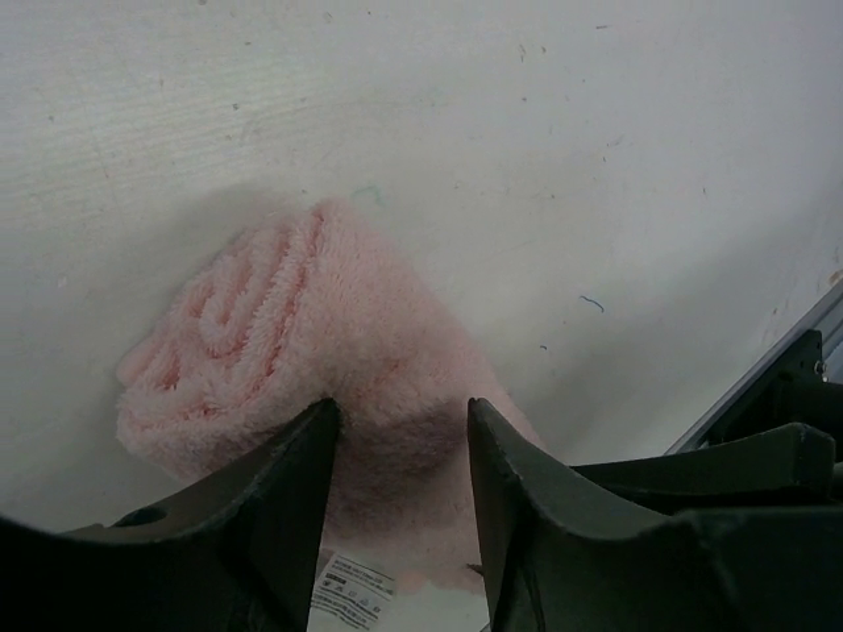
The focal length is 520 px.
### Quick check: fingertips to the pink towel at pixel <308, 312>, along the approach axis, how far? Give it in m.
The pink towel at pixel <308, 312> is 0.011 meters ahead.

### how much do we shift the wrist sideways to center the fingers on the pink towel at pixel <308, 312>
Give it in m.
Best guess: 0.024 meters to the left.

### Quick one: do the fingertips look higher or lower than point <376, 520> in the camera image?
In the camera image, the fingertips appear higher than point <376, 520>.

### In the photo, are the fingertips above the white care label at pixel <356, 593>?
Yes.

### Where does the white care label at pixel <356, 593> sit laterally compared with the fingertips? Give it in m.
Approximately 0.021 meters to the left.

